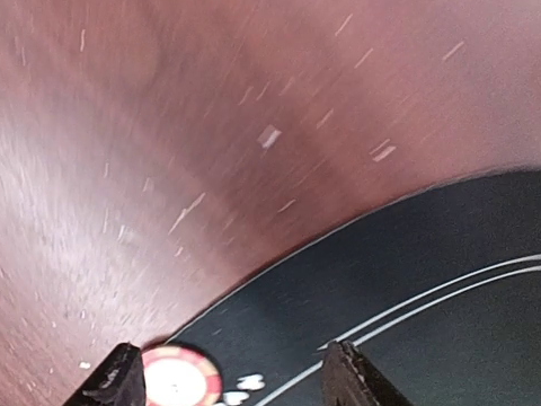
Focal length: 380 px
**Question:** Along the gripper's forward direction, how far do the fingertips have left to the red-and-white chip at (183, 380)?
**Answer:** 1.2 inches

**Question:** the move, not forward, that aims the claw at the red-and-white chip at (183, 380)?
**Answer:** left by 0.8 inches, down by 2.3 inches

